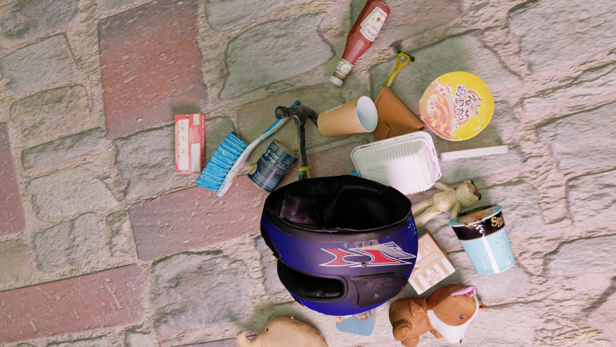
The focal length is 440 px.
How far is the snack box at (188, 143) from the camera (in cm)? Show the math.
Edge pixels: (189, 113), (190, 173)
True span: about 15.4 cm
Span in the image = sqrt((190 - 189)^2 + (173 - 113)^2) = 60 px
Depth = focal length * true span / span in the image = 440 * 15.4 / 60 = 112.9 cm
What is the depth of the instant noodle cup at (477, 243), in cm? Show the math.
Edge pixels: (473, 208), (490, 274)
True span: about 14.0 cm
Span in the image = sqrt((490 - 473)^2 + (274 - 208)^2) = 68 px
Depth = focal length * true span / span in the image = 440 * 14.0 / 68 = 90.6 cm
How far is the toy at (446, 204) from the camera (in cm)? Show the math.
Edge pixels: (411, 210), (481, 194)
True span: about 15.4 cm
Span in the image = sqrt((481 - 411)^2 + (210 - 194)^2) = 72 px
Depth = focal length * true span / span in the image = 440 * 15.4 / 72 = 94.1 cm
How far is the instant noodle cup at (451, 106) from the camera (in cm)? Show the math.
Edge pixels: (418, 105), (494, 106)
True span: about 15.9 cm
Span in the image = sqrt((494 - 418)^2 + (106 - 105)^2) = 76 px
Depth = focal length * true span / span in the image = 440 * 15.9 / 76 = 92.1 cm
